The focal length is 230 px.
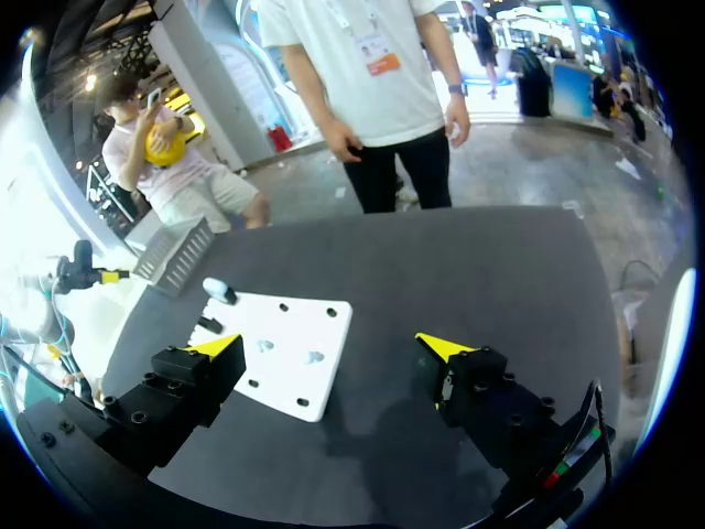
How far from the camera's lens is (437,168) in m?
0.657

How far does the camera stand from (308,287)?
35.5 centimetres

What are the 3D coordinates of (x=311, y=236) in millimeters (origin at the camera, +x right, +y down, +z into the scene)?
(-52, -39, 437)

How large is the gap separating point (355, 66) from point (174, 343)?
76.0 centimetres

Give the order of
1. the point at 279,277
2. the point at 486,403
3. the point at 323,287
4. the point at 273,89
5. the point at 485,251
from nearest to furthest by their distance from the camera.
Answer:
the point at 486,403 → the point at 485,251 → the point at 323,287 → the point at 279,277 → the point at 273,89

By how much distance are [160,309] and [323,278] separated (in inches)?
19.46

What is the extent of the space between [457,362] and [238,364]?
3.55 inches

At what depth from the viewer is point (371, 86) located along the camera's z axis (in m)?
0.466

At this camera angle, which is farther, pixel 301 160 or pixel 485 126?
pixel 301 160

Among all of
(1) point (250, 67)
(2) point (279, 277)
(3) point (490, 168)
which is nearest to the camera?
(2) point (279, 277)

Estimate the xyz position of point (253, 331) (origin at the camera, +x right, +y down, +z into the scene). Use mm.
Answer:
(-130, 113, 328)

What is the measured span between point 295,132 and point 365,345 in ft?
12.177

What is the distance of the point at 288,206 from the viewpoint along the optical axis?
2132mm

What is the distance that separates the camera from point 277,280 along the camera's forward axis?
15.40 inches

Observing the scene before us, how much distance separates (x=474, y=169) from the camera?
1.505 metres

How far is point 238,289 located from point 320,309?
197mm

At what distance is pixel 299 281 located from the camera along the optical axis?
1.219 ft

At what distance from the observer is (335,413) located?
21.5cm

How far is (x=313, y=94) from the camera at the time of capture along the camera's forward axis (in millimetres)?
510

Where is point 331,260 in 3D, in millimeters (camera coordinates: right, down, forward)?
(-13, 6, 375)

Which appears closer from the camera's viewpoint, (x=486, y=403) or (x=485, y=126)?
(x=486, y=403)

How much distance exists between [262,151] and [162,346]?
325.7 centimetres
